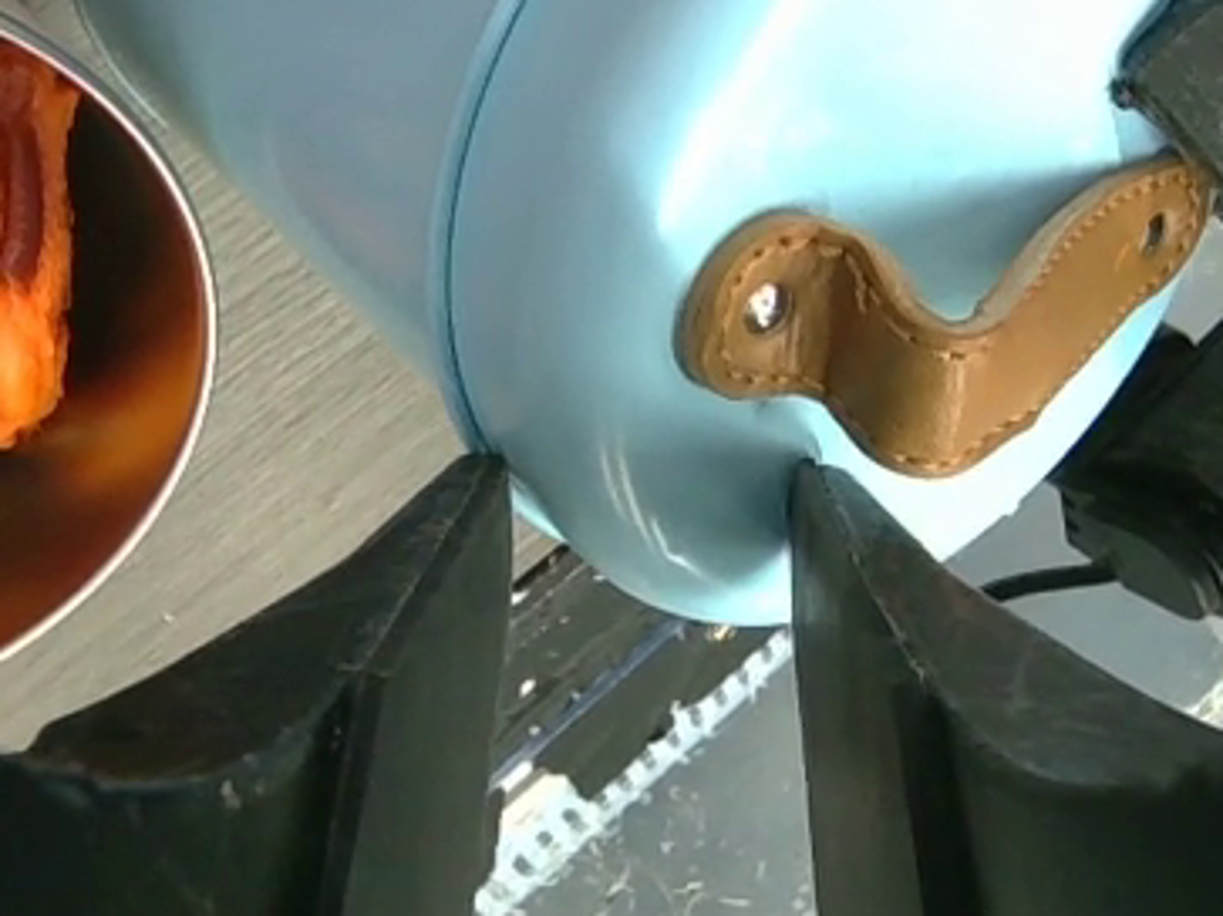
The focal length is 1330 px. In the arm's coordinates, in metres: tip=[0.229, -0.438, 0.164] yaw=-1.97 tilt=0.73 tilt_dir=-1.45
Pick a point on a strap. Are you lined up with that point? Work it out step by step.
Strap: pixel (931, 341)
Spot straight below the gripper: (642, 479)
Offset right in the image: about 0.016 m
Offset up in the image: about 0.025 m
Image right, in the arm's axes = (cos(yaw), sin(yaw)) = (cos(-1.97), sin(-1.97)) = (-0.389, -0.921)
Image up, in the arm's axes = (-sin(yaw), cos(yaw)) = (0.921, -0.389)
Move = offset right * image right + offset up * image up = 0.016 * (-0.389, -0.921) + 0.025 * (0.921, -0.389) = (0.017, -0.024) m
New position = tip + move = (0.229, -0.438) + (0.017, -0.024) = (0.246, -0.462) m
Distance to move = sqrt(0.017^2 + (-0.024)^2) = 0.029 m
Lined up (within 0.02 m)? 0.029 >= 0.02, so no
